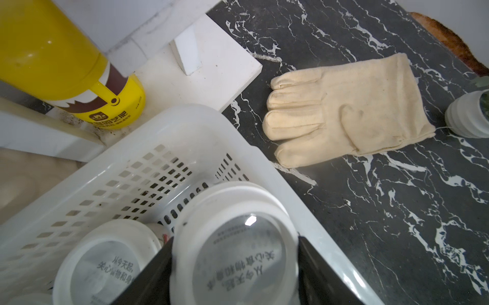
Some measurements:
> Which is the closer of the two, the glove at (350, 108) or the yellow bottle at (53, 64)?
Looking at the glove at (350, 108) and the yellow bottle at (53, 64), the camera sits closer to the yellow bottle.
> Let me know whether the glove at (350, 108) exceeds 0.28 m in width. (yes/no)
No
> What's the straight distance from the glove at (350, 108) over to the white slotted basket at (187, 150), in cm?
A string stretched from the glove at (350, 108) to the white slotted basket at (187, 150) would measure 23.3 cm.
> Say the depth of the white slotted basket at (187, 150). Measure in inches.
In camera coordinates, the white slotted basket at (187, 150) has a depth of 6.1 in.
